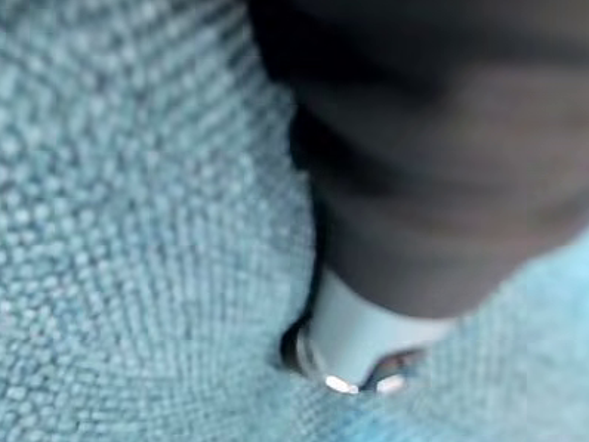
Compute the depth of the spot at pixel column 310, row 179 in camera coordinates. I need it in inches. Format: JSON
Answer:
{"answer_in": 3.4}
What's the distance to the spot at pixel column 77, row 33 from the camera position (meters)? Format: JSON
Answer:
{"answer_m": 0.066}
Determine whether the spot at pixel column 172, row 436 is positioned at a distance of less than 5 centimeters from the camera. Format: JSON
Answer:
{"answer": false}
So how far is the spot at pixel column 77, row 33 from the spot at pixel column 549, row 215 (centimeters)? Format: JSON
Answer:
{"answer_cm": 7.7}
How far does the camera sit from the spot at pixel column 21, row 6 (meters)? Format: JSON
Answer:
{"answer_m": 0.063}
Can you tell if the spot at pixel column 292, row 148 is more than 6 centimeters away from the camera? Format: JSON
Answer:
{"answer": true}
